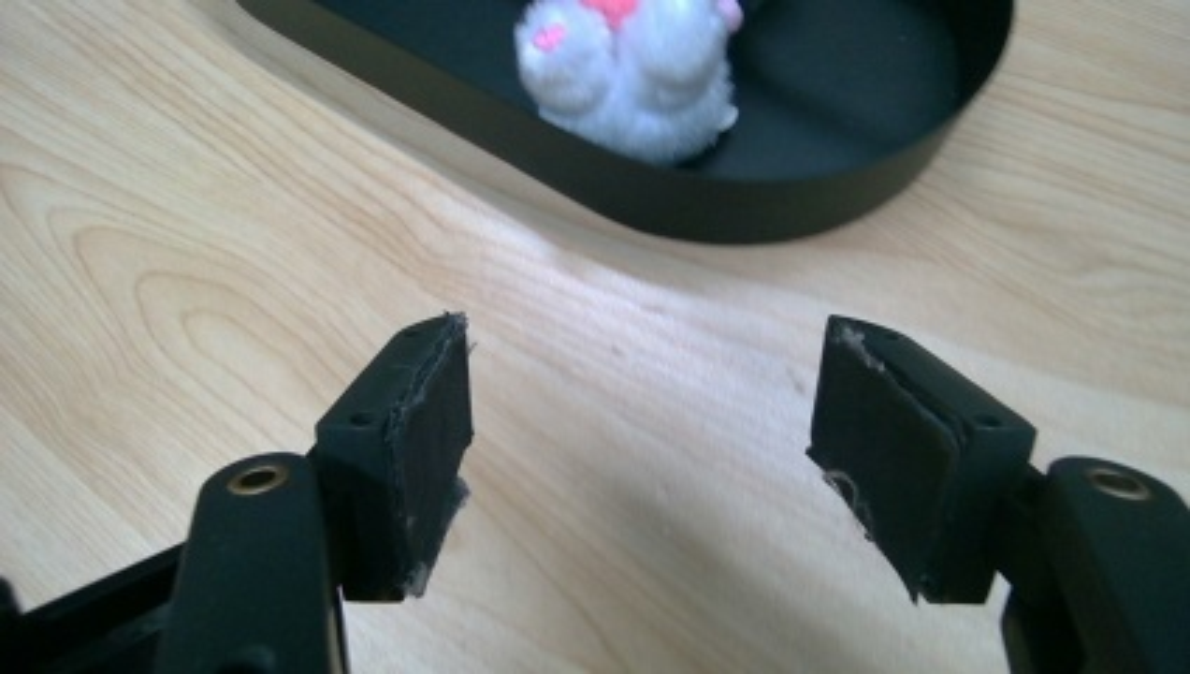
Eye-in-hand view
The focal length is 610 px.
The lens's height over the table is one hundred forty-nine millimetres.
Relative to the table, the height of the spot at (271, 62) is zero millimetres.
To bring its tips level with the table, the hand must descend forty-four millimetres.
